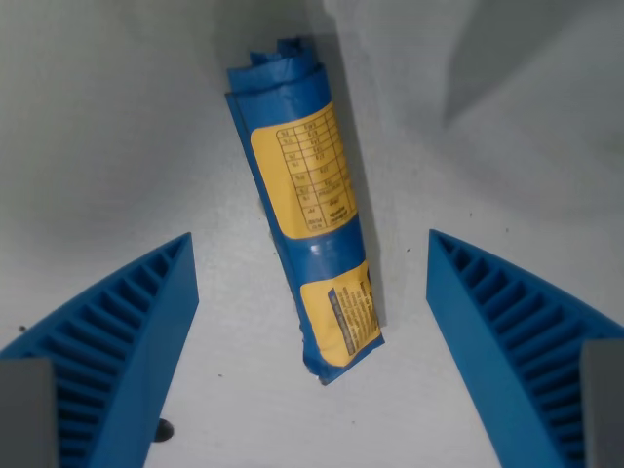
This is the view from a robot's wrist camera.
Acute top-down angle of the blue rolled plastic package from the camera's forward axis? About 12 deg.
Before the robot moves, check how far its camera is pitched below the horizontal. About 64 deg.
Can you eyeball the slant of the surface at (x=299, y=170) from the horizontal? About 14 deg.
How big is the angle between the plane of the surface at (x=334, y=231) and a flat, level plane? About 17 deg.
